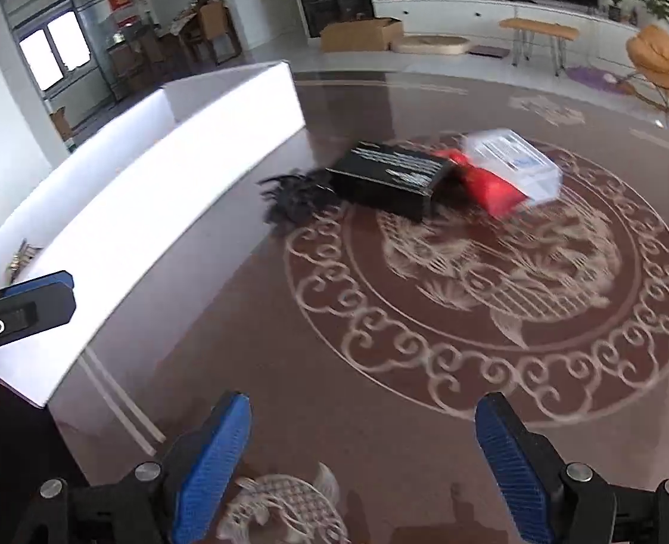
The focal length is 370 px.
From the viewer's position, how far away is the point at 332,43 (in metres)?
2.665

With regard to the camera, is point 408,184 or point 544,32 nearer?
point 408,184

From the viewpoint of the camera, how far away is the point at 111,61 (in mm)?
3774

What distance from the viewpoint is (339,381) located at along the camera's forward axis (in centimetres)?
22.6

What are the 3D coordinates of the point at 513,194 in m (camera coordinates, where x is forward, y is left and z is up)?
(0.269, -0.144, 0.065)

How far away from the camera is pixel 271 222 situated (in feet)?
1.162

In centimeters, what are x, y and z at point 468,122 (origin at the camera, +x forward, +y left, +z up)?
(42.0, -16.7, 19.4)

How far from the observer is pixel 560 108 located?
16.48 inches

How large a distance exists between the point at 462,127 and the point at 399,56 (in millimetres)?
2389

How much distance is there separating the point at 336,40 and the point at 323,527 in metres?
3.204

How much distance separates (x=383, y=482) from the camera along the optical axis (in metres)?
0.177

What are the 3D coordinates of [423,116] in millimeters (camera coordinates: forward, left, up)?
(451, -115, 210)

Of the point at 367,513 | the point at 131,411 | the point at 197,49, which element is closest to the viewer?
the point at 367,513

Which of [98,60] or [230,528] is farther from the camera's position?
[98,60]

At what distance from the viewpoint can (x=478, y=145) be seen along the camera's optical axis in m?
0.313

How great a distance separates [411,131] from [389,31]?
103.06 inches

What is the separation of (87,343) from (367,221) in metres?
0.301

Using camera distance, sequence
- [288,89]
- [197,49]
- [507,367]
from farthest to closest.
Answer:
[197,49] > [288,89] > [507,367]

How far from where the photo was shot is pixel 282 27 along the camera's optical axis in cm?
389.1

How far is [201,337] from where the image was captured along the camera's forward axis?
27.9 centimetres

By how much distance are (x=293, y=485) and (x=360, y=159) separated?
27.4cm

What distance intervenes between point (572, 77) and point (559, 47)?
0.306 meters

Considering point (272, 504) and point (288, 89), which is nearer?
point (272, 504)
